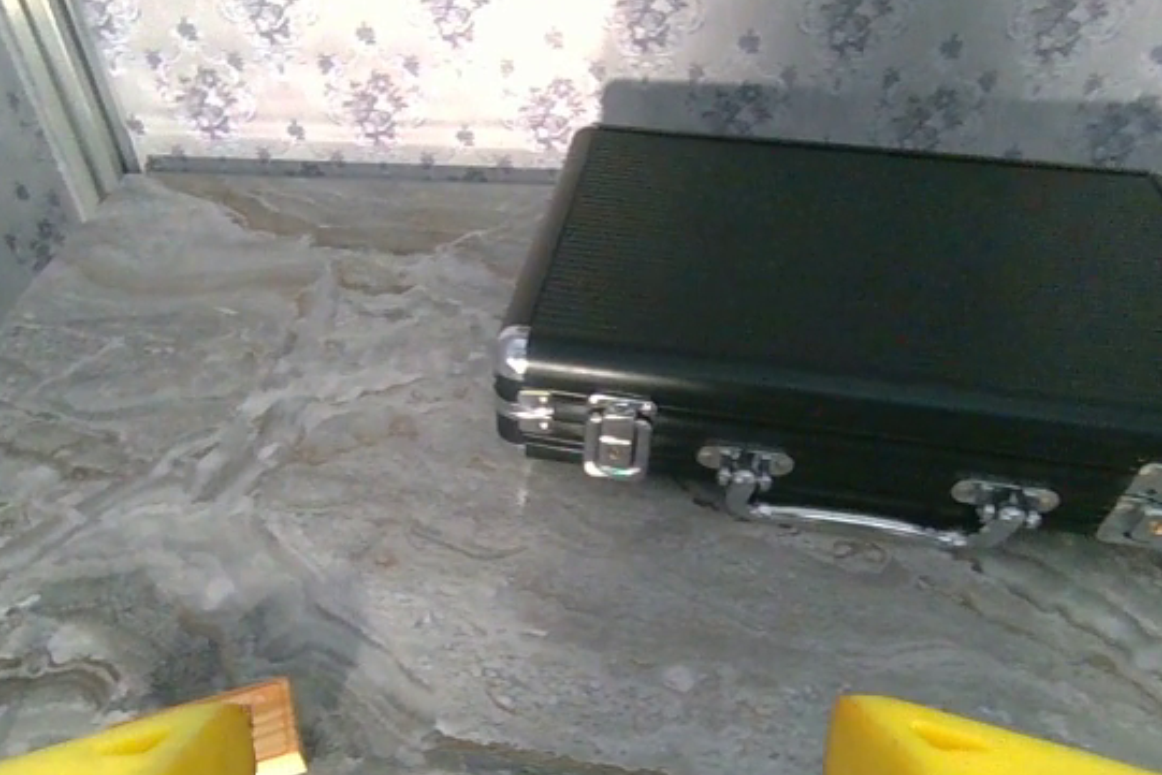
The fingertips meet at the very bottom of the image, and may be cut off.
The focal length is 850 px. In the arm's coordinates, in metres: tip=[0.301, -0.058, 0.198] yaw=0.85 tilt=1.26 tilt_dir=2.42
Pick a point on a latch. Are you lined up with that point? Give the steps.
Latch: at (1154, 514)
Spot straight below the gripper: below the image
Error right in the image ≈ 0.223 m
Error up in the image ≈ 0.156 m
Image right, in the arm's axes = (cos(yaw), sin(yaw)) = (cos(0.85), sin(0.85)) = (0.660, 0.751)
Image up, in the arm's axes = (-sin(yaw), cos(yaw)) = (-0.751, 0.660)
Move = error right · image right + error up · image up = 0.223 · (0.660, 0.751) + 0.156 · (-0.751, 0.660) = (0.030, 0.270) m
Target = tip + move = (0.301, -0.058) + (0.030, 0.270) = (0.331, 0.212) m
Length of the move = √(0.030² + 0.270²) = 0.272 m
Lined up (within 0.02 m)? 0.272 ≥ 0.02, so no
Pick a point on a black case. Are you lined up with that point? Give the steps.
Black case: at (911, 344)
Spot straight below the gripper: below the image
Error right in the image ≈ 0.144 m
Error up in the image ≈ 0.213 m
Image right, in the arm's axes = (cos(yaw), sin(yaw)) = (cos(0.85), sin(0.85)) = (0.660, 0.751)
Image up, in the arm's axes = (-sin(yaw), cos(yaw)) = (-0.751, 0.660)
Move = error right · image right + error up · image up = 0.144 · (0.660, 0.751) + 0.213 · (-0.751, 0.660) = (-0.065, 0.249) m
Target = tip + move = (0.301, -0.058) + (-0.065, 0.249) = (0.236, 0.191) m
Length of the move = √((-0.065)² + 0.249²) = 0.257 m
Lined up (within 0.02 m)? 0.257 ≥ 0.02, so no
